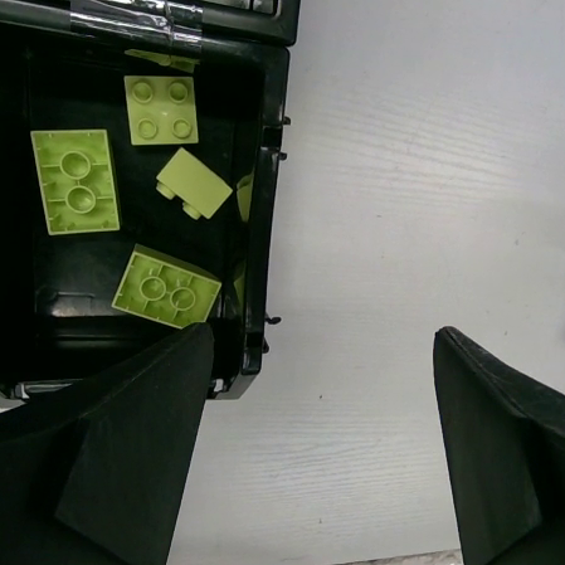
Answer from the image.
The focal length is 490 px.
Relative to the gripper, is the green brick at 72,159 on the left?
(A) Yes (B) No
(A) Yes
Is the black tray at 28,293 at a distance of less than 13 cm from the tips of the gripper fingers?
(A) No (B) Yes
(A) No
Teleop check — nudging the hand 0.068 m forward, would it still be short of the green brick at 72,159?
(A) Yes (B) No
(A) Yes
